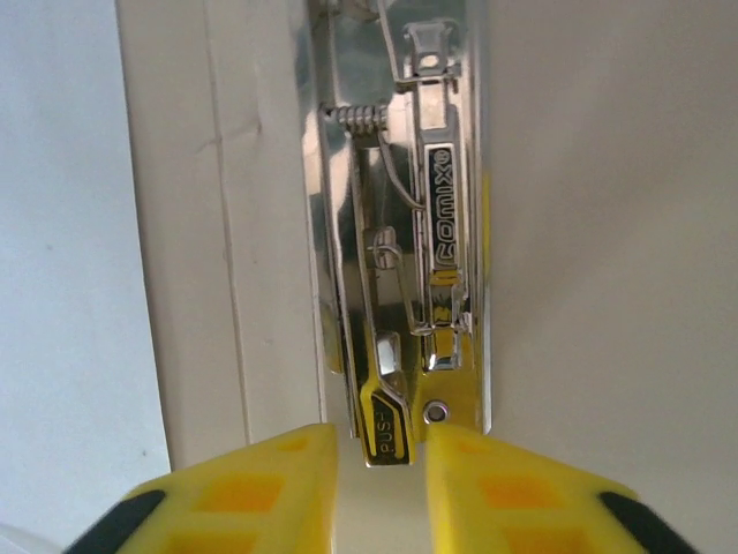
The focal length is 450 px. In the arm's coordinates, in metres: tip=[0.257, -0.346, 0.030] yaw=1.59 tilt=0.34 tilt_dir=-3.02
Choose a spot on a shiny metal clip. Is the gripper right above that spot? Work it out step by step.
Shiny metal clip: at (404, 231)
Spot straight below the gripper: (383, 422)
Error right in the picture ≈ 0.006 m
Error up in the picture ≈ 0.044 m
Picture right, in the arm's axes = (cos(yaw), sin(yaw)) = (cos(1.59), sin(1.59)) = (-0.019, 1.000)
Picture up, in the arm's axes = (-sin(yaw), cos(yaw)) = (-1.000, -0.019)
Move = error right × picture right + error up × picture up = 0.006 × (-0.019, 1.000) + 0.044 × (-1.000, -0.019) = (-0.044, 0.005) m
Target = tip + move = (0.257, -0.346) + (-0.044, 0.005) = (0.213, -0.341) m
Distance to move = √((-0.044)² + 0.005²) = 0.044 m
Lined up (within 0.02 m)? 0.044 ≥ 0.02, so no
